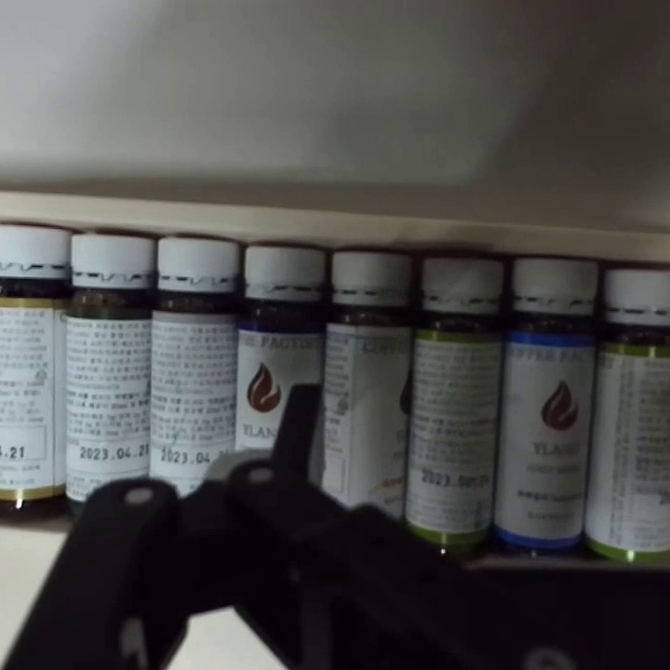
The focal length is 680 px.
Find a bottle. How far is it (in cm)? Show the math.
Position in the image: (554, 282)
Edge pixels: (537, 552), (556, 259)
Size in the image = √((556 - 537)² + (552 - 259)²) = 294 px
Real size ≈ 7.5 cm
Distance from the camera = focal length × real size / size in the image = 680 × 7.5 / 294 = 17.3 cm
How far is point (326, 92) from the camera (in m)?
0.194
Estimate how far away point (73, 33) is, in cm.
19.9
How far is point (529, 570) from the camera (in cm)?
9.6
